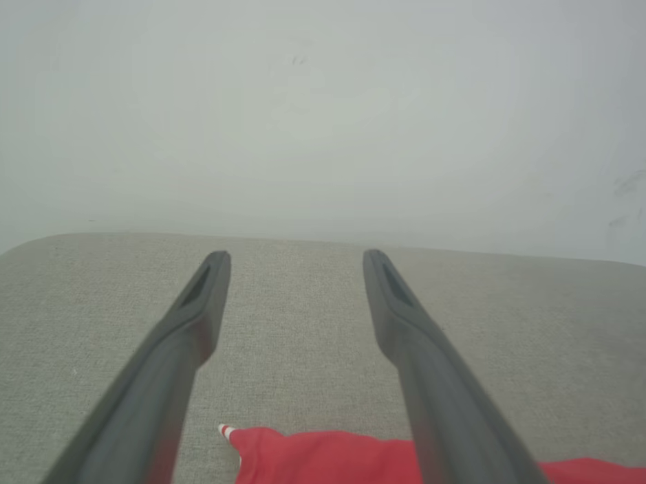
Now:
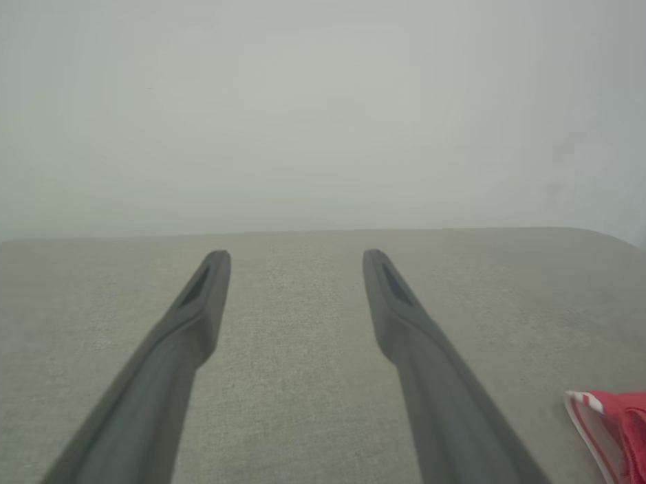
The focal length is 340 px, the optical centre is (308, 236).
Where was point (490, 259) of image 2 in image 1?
[546, 287]
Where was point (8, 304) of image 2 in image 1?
[141, 283]
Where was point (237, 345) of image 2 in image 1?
[324, 335]
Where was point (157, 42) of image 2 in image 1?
[259, 74]
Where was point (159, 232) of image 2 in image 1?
[238, 235]
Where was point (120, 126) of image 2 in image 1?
[219, 142]
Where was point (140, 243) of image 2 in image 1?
[234, 244]
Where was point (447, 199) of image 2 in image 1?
[505, 226]
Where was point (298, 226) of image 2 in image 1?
[359, 240]
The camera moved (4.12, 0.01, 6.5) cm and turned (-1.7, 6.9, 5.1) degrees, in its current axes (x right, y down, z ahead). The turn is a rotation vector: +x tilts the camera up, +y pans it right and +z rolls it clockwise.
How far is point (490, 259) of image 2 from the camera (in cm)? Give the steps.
Same point in image 1: (546, 287)
Lens distortion: small
Corrected for the turn = (546, 287) rotated by (1.7, -6.9, -5.1) degrees = (492, 255)
Parallax in y = 255 - 259 = -4 px, too small to triangulate
Depth by eye ≈ 43.9 cm
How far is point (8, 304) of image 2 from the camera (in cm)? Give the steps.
Same point in image 1: (141, 283)
Lens distortion: too large to triangulate
Depth by eye ≈ 29.8 cm
